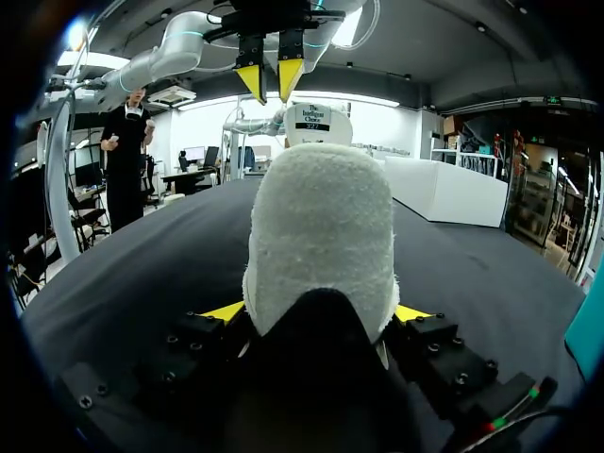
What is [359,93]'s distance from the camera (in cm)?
374.9

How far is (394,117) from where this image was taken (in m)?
3.911

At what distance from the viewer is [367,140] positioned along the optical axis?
13.483ft

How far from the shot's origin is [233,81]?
3.518 metres

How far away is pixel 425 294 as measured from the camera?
16.9 cm

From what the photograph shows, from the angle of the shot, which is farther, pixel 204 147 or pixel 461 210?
pixel 204 147

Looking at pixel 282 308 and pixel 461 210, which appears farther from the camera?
pixel 461 210

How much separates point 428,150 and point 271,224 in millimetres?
5266

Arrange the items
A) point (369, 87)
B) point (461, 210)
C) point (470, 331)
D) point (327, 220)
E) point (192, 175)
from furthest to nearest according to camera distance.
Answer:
1. point (369, 87)
2. point (192, 175)
3. point (461, 210)
4. point (470, 331)
5. point (327, 220)

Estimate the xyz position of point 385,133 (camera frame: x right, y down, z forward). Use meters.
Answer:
(1.625, -2.312, 4.040)

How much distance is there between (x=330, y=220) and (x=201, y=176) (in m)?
1.986

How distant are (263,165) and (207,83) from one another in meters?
2.970

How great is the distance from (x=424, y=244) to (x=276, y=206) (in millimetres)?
292

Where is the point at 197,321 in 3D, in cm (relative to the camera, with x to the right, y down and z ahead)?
(-5.0, 3.8, 6.7)

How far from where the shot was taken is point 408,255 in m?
0.250

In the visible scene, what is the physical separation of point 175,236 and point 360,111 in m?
4.776

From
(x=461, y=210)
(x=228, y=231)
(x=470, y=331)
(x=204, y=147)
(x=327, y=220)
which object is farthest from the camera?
(x=204, y=147)

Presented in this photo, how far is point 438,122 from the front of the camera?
3796 mm

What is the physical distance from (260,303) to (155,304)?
137 millimetres

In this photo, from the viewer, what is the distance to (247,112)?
1.622 meters

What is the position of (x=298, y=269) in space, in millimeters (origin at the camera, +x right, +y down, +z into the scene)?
(-6, 12, 65)

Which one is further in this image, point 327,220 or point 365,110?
point 365,110

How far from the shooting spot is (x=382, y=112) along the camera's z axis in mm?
3890
